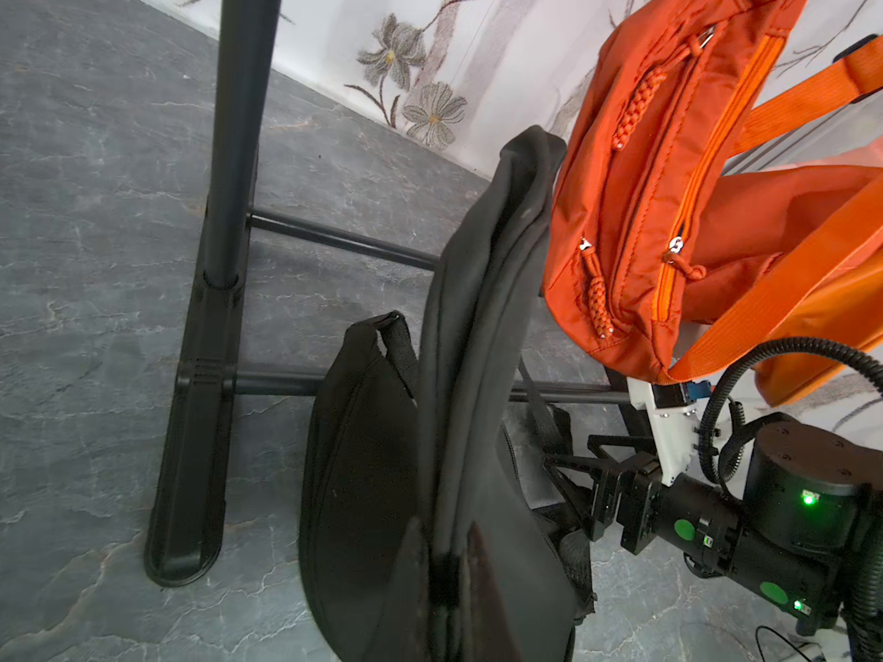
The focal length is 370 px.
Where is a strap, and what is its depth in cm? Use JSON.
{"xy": [790, 106], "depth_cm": 31.3}
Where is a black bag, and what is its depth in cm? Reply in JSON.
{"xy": [436, 577], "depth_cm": 7.9}
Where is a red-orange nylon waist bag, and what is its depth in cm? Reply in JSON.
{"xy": [675, 235], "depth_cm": 28.7}
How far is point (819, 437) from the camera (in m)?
0.240
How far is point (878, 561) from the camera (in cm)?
20.8
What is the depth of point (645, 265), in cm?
29.4
